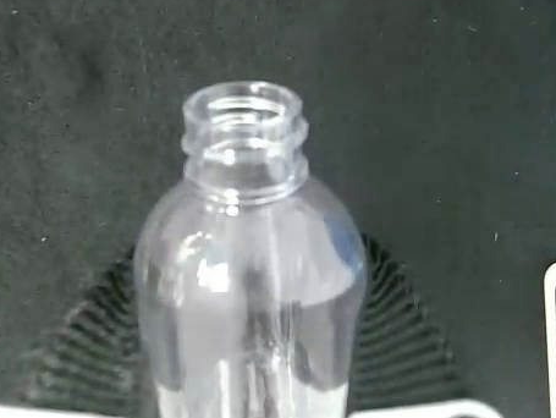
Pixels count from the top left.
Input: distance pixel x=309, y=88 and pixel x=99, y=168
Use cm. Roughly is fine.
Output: About 9 cm apart.
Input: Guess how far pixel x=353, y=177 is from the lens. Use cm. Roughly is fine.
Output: I'd estimate 23 cm.
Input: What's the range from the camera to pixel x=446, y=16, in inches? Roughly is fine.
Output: It's about 8 in away.
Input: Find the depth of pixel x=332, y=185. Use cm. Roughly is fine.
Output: Depth: 23 cm.
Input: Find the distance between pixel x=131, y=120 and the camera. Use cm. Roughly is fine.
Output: It's 21 cm away.
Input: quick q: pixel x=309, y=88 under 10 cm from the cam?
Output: no
